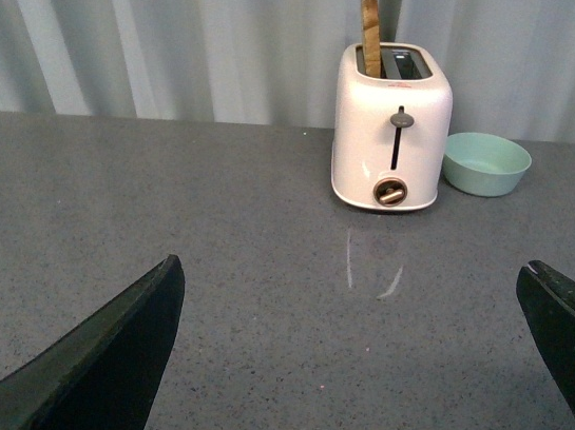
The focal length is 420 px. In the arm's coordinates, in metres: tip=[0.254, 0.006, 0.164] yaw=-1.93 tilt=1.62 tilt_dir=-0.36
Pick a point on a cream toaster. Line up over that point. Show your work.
Cream toaster: pixel (393, 118)
Where the gripper would land: below the image
Gap right in the image ≈ 0.078 m
Gap up in the image ≈ 0.333 m
Image right, in the arm's axes = (cos(yaw), sin(yaw)) = (cos(-1.93), sin(-1.93)) = (-0.352, -0.936)
Image up, in the arm's axes = (-sin(yaw), cos(yaw)) = (0.936, -0.352)
Move = gap right × image right + gap up × image up = 0.078 × (-0.352, -0.936) + 0.333 × (0.936, -0.352) = (0.284, -0.190) m
Goal = tip + move = (0.254, 0.006) + (0.284, -0.190) = (0.538, -0.184) m
Distance to move = √(0.284² + (-0.190)²) = 0.342 m
Lined up to begin with (within 0.02 m)? 0.342 ≥ 0.02, so no
